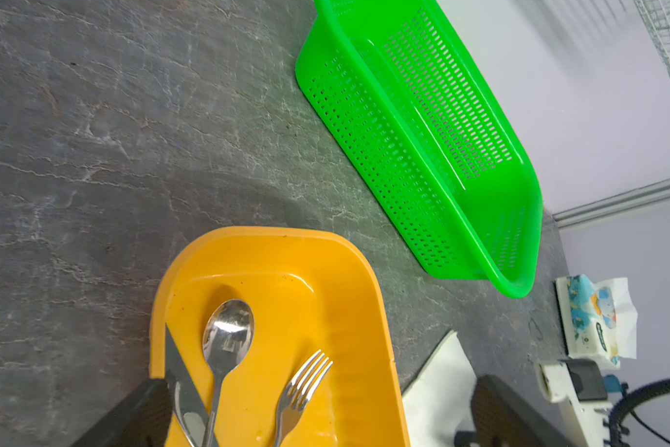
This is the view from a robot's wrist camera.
Is the knife at column 186, row 403 within a radius of 400 mm around the gripper fingertips?
yes

